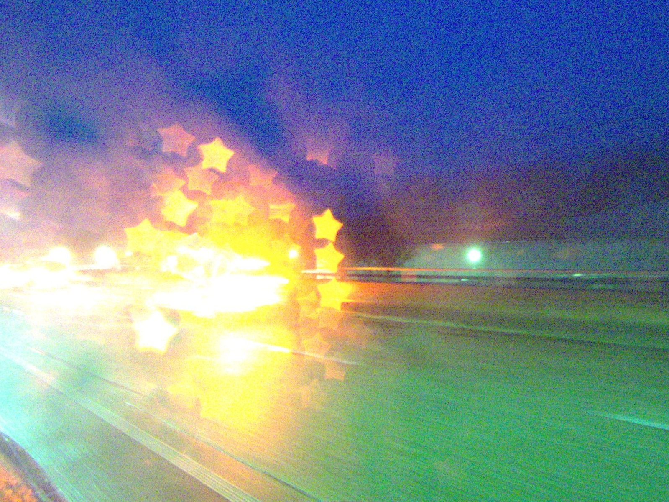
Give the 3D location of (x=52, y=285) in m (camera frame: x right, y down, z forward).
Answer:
(-13.26, 1.55, 20.09)

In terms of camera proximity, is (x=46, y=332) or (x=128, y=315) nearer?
(x=46, y=332)

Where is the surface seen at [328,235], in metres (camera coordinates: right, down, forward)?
(-0.70, -1.75, 48.74)

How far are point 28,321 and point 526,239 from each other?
6196cm

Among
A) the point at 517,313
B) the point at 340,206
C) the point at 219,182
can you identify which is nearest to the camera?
the point at 517,313

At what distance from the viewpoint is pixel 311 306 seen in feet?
36.3

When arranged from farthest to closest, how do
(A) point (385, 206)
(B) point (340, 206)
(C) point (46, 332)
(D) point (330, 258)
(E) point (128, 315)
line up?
(D) point (330, 258)
(A) point (385, 206)
(B) point (340, 206)
(E) point (128, 315)
(C) point (46, 332)

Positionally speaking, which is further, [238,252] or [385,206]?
[238,252]

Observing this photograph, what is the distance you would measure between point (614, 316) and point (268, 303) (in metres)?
6.50

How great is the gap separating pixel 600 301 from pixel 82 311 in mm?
13423

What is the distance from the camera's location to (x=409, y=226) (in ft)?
133

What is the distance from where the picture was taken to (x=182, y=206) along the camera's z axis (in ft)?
60.9

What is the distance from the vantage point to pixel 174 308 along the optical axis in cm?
1086

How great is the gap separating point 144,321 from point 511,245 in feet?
196

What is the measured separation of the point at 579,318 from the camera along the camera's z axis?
695 cm

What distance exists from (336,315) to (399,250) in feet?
107

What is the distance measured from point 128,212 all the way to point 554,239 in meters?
55.3

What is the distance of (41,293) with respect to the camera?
1984 centimetres

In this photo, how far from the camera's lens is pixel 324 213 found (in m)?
26.9

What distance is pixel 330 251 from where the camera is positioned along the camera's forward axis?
47.6 metres

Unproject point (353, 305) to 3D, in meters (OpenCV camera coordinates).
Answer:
(0.46, 1.30, 10.20)

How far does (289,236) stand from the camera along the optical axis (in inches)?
2277

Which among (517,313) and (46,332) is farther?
(46,332)
